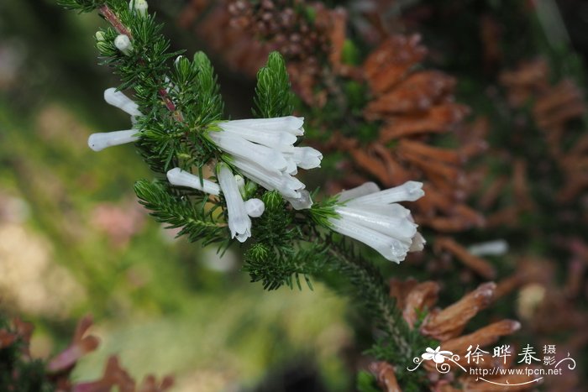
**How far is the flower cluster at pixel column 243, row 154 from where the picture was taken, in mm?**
about 174 mm

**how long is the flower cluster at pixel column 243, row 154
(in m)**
about 0.048 m

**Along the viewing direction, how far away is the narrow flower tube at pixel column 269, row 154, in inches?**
about 6.7 in

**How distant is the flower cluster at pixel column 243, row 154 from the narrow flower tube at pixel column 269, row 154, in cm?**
about 0.6 cm

